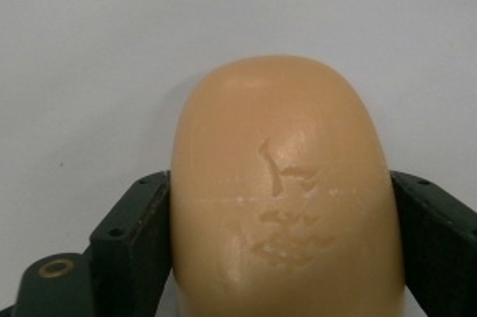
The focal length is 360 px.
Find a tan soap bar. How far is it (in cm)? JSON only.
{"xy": [288, 270], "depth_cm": 7.1}
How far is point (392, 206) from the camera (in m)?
0.08
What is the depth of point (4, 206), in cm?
11.0
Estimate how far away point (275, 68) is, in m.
0.09
